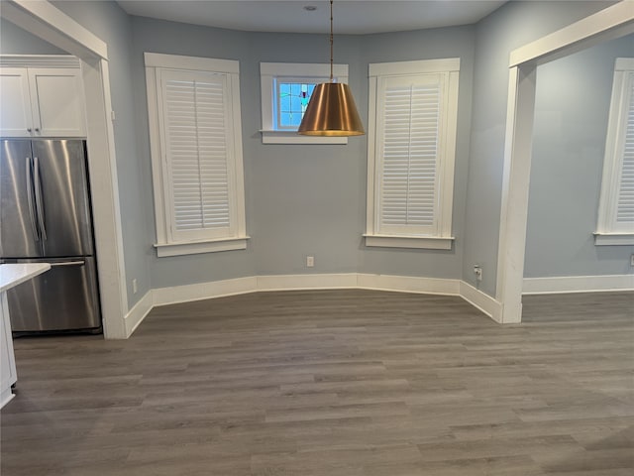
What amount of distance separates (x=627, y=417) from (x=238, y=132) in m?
4.08

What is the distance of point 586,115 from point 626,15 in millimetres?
2336

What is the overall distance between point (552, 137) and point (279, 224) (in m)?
3.23

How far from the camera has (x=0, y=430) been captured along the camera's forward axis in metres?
2.22

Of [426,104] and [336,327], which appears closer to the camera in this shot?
[336,327]

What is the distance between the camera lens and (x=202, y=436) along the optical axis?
7.11 feet

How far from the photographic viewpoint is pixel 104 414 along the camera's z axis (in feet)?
7.79

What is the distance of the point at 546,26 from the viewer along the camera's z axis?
3031 millimetres

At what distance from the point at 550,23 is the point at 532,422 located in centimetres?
285

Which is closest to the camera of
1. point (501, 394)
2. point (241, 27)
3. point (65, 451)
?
point (65, 451)

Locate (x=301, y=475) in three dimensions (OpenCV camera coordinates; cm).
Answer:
(-7, 115, 189)

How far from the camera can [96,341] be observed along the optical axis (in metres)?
3.39

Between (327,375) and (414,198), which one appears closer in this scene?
(327,375)

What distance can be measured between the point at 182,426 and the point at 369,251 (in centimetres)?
305

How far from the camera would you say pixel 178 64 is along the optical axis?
13.1 feet

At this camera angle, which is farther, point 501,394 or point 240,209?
point 240,209

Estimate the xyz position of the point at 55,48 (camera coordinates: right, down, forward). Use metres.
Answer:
(-2.21, -1.61, 3.32)

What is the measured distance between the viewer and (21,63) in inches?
124

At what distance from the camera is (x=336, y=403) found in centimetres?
247

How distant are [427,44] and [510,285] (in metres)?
2.68

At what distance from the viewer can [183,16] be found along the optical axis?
3795 mm

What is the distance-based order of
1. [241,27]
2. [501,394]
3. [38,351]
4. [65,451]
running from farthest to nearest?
[241,27], [38,351], [501,394], [65,451]

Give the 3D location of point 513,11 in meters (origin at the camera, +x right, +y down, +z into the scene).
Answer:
(1.73, -1.99, 3.43)
